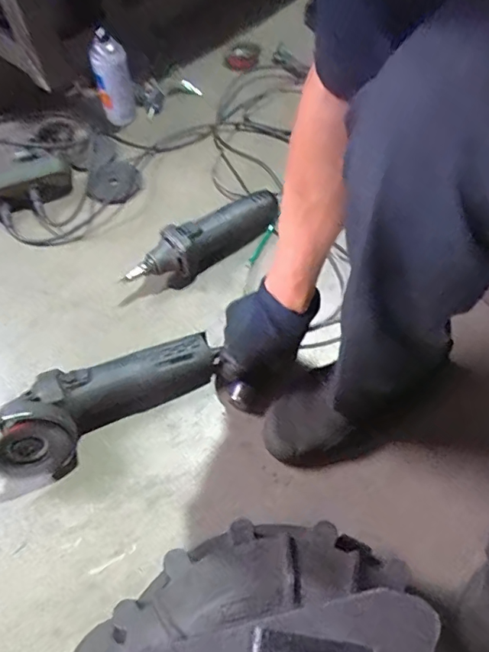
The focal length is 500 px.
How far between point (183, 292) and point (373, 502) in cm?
39.0

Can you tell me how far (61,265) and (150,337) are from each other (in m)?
0.199

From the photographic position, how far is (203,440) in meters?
0.638

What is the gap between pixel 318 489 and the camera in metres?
0.611

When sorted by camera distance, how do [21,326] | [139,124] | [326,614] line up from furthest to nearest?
[139,124] > [21,326] > [326,614]

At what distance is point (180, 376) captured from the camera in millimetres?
655

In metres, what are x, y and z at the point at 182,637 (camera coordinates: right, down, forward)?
(-0.047, 0.237, 0.382)

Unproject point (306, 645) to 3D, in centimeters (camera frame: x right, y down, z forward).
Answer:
(3.6, 18.4, 29.0)

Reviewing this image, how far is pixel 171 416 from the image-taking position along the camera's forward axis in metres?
0.651

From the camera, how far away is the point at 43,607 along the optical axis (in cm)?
54.4

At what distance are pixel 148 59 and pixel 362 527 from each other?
896 mm

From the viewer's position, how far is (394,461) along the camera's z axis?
2.086 ft

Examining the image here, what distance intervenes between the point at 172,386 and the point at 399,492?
312 mm

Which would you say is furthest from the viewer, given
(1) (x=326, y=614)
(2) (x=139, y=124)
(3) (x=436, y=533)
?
(2) (x=139, y=124)

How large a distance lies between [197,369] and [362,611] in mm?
357

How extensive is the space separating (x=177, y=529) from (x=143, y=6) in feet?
2.921

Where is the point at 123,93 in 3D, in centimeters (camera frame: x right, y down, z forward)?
(-21.9, -42.2, 91.2)

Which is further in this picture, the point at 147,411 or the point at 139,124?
the point at 139,124

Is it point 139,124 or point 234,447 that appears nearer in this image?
point 234,447

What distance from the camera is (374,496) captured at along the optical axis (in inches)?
24.06

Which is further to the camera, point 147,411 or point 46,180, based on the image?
point 46,180

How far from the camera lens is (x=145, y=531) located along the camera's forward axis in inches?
22.92

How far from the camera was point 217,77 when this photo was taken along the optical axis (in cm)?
100.5
